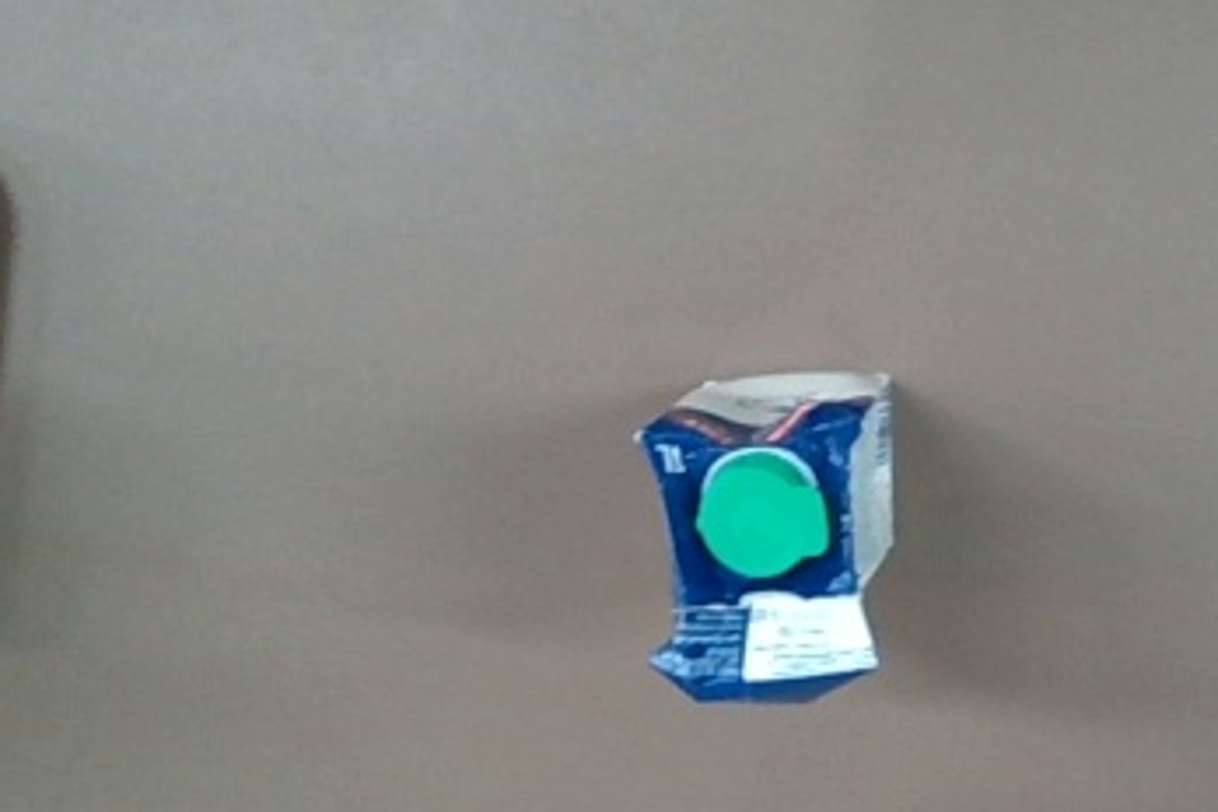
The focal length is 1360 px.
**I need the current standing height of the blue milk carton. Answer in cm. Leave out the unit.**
20.4

